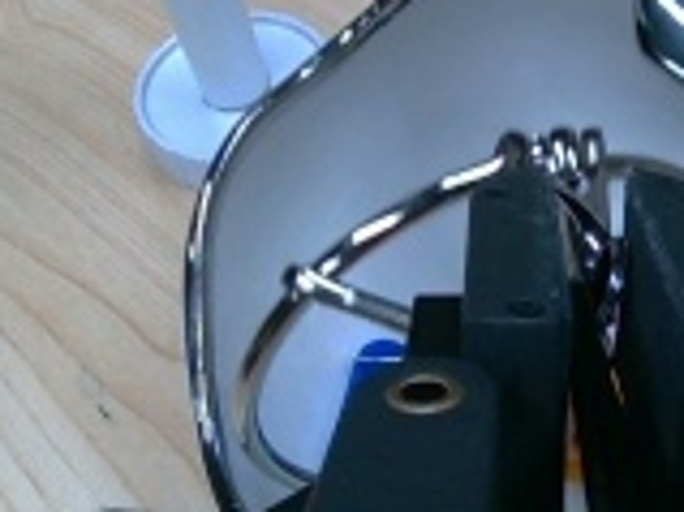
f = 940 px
Operator: what depth is the shiny chrome-rimmed bowl at column 225, row 200 at
Robot: 17 cm
Operator: Quick one: depth of the spot at column 204, row 126?
Robot: 27 cm
Operator: Determine the distance from the shiny chrome-rimmed bowl at column 225, row 200 to the spot at column 397, row 195.
Robot: 4 cm
Operator: Estimate depth: the spot at column 27, row 131.
Robot: 30 cm
Operator: How far away does the spot at column 169, row 290 sit from the point where this was shot?
Robot: 26 cm
Operator: Estimate the distance from the camera to the spot at column 397, row 195.
Robot: 19 cm
Operator: depth of the spot at column 492, row 109
Robot: 19 cm
Operator: depth of the spot at column 423, row 122
Robot: 19 cm
